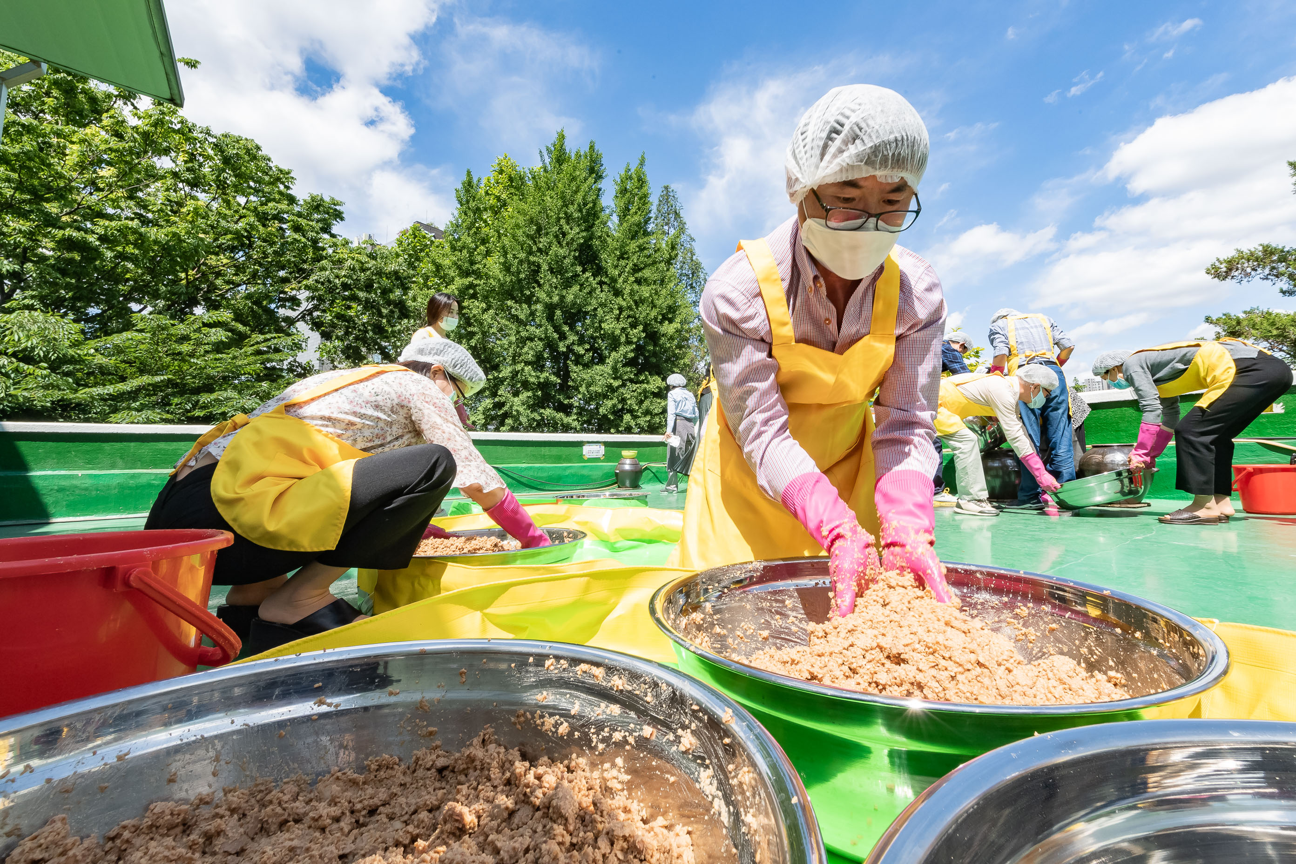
Q1. Please compute the straight-line distance between the pink rubber glove at <835, 535> and the black shoe at <298, 627>.
a: 541 mm b: 1149 mm
A1. b

Q2. Which one is deeper in the image, the black shoe at <298, 627> or the white hair cap at <857, 140>?
a: the white hair cap b: the black shoe
A2. b

Q3. How far away from the viewer does the pink rubber glove at <835, 535> sit?
a: 617 mm b: 355 mm c: 205 mm d: 1071 mm
A3. d

Q4. how far away is the black trousers at <364, 530> from the camera in this shot
a: 950 mm b: 1467 mm
A4. b

Q5. Roughly how far is the black trousers at <364, 530> from the white hair cap at <857, 140> in the actual scene?
a: 209 mm b: 373 mm c: 1187 mm d: 666 mm
A5. c

Q6. Work out how far the spot at pixel <758, 610> is from the camera's viewpoint.
a: 1098 mm b: 751 mm c: 1606 mm
A6. a

